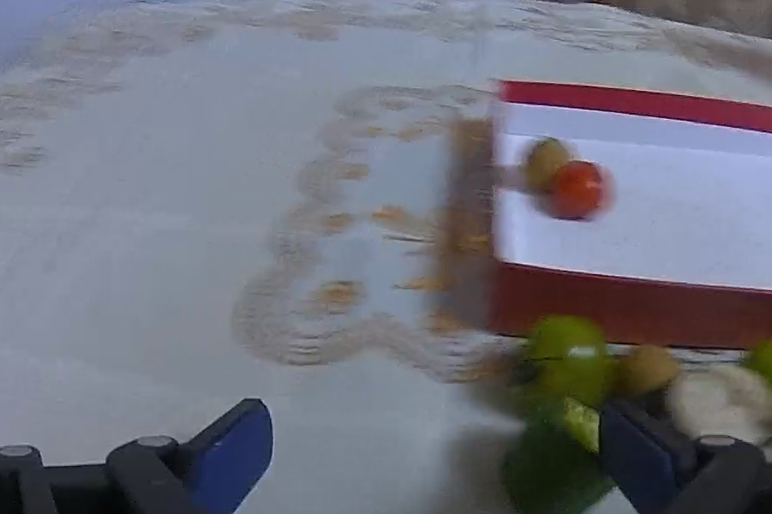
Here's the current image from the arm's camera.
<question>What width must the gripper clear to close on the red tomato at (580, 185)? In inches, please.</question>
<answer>1.1</answer>
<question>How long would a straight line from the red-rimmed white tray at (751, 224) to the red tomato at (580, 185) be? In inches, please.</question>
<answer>3.9</answer>
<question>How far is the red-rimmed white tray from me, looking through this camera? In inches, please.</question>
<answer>12.1</answer>
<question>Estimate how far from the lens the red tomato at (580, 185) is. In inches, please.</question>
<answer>11.7</answer>
